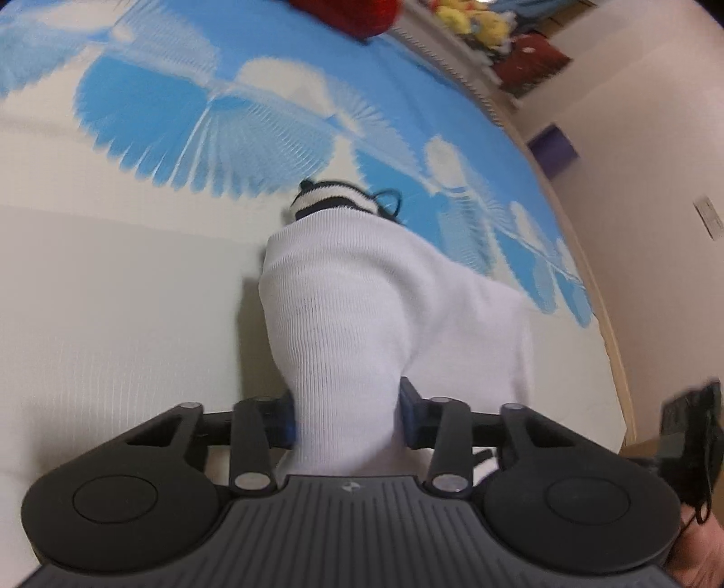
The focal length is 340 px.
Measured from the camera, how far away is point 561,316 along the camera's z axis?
63.9cm

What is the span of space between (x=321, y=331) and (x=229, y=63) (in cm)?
36.1

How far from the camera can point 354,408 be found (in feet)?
0.400

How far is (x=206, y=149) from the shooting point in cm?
24.0

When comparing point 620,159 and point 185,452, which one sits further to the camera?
point 620,159

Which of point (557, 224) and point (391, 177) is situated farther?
point (557, 224)

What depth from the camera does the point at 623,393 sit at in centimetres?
73.1

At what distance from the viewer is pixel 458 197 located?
0.511 meters

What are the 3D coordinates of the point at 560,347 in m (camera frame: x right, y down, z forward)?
(0.403, 0.086, 0.565)

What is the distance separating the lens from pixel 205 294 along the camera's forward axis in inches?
7.65

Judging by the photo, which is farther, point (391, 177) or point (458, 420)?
point (391, 177)

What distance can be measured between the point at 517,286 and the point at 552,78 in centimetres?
140.8

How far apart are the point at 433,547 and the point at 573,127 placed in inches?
74.14

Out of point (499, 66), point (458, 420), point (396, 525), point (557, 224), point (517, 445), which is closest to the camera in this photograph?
point (396, 525)

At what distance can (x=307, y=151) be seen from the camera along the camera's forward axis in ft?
1.053

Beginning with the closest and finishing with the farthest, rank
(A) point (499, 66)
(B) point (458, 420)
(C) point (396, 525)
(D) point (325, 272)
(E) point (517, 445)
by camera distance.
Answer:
(C) point (396, 525), (E) point (517, 445), (B) point (458, 420), (D) point (325, 272), (A) point (499, 66)

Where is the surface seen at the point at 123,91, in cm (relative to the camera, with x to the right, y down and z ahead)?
(-20.2, -18.6, 20.1)

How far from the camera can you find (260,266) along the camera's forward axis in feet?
0.752

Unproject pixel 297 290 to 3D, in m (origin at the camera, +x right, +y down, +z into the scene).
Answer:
(-0.024, -0.005, 0.146)

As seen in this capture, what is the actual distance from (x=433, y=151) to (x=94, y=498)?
1.996ft

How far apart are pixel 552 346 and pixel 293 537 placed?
2.029 feet

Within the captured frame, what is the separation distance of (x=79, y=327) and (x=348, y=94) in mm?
469

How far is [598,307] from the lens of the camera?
87.4 centimetres
